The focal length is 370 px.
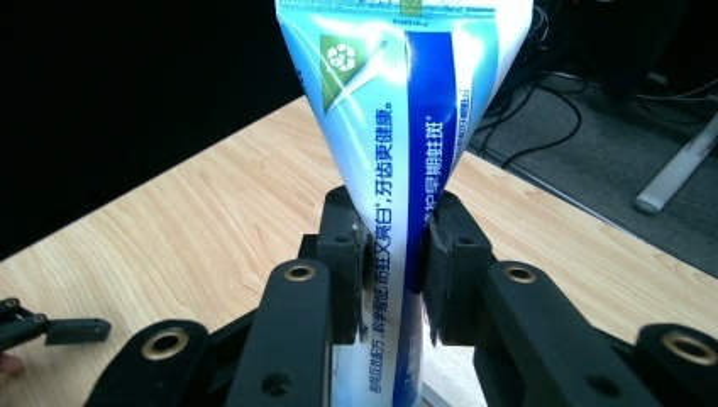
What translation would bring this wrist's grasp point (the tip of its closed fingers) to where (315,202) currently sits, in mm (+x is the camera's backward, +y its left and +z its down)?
(-276, 53, -7)

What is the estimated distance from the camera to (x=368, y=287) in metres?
0.091

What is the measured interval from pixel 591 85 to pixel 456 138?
1916mm

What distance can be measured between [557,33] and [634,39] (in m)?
0.415

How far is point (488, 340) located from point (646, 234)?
1326 mm

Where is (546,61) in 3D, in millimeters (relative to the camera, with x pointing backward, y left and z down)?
(-1596, -820, -616)

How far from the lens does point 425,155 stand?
0.264 feet

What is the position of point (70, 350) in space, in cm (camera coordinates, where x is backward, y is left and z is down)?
(-30.0, 23.7, 12.1)

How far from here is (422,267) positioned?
0.297ft

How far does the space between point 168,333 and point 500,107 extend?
1672 mm

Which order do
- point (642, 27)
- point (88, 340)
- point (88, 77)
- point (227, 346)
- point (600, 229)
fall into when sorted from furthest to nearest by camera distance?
point (642, 27)
point (88, 77)
point (600, 229)
point (88, 340)
point (227, 346)

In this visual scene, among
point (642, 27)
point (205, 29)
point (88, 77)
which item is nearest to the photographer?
point (88, 77)

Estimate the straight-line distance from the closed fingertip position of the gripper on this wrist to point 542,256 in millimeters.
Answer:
269

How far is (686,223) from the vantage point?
111.7 cm

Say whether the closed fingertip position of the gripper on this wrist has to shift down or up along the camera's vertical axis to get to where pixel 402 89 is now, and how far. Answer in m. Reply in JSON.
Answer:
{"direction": "up", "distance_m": 0.030}

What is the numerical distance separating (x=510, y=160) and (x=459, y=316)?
138.7cm

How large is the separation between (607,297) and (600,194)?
3.598ft

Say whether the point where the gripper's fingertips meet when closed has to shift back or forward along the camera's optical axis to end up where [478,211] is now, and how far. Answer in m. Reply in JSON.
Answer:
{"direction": "forward", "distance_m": 0.254}

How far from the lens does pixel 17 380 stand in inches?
11.31

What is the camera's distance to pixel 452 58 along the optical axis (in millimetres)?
74

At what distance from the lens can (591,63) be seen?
1475 millimetres

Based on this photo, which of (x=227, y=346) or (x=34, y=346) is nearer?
(x=227, y=346)

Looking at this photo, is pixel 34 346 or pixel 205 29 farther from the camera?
pixel 205 29

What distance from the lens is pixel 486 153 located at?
1.377 m

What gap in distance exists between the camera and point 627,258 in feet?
1.053

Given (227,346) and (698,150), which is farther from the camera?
(698,150)

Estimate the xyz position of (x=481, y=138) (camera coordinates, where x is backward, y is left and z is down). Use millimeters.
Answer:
(-1435, -482, -253)
